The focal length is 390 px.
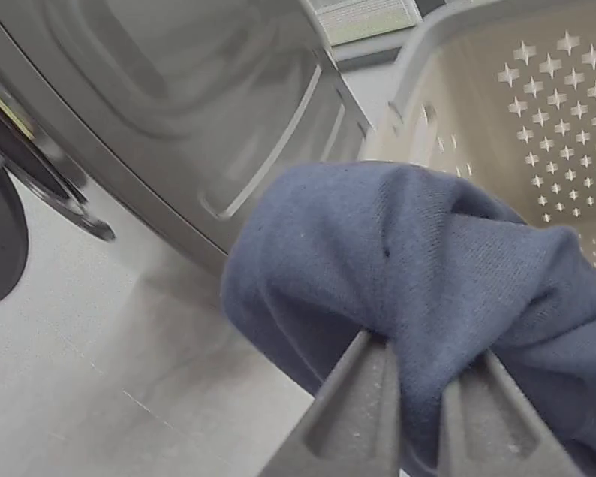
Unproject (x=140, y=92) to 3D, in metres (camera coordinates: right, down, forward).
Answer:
(-0.167, -0.137, 0.382)

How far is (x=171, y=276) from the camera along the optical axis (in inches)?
25.85

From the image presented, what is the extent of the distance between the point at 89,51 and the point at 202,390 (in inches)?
22.33

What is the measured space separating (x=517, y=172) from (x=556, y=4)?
207 mm

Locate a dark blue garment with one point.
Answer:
(440,279)

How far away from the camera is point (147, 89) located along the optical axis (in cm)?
38.7

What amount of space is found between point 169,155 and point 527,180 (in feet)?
1.321

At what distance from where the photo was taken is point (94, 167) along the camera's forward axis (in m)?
0.366

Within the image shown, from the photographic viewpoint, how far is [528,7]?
23.6cm

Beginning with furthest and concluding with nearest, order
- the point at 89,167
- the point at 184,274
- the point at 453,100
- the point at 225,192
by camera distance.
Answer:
the point at 184,274
the point at 225,192
the point at 89,167
the point at 453,100

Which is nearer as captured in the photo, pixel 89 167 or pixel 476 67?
pixel 476 67

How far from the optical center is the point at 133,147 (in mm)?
389

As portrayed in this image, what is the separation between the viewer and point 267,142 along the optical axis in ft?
1.690

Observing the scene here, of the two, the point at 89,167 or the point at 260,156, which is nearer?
the point at 89,167

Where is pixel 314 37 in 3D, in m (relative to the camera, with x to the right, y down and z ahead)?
(0.014, -0.304, 0.551)

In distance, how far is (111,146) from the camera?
0.373 metres

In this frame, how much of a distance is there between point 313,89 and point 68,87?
349mm

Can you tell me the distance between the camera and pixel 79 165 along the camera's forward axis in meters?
0.360
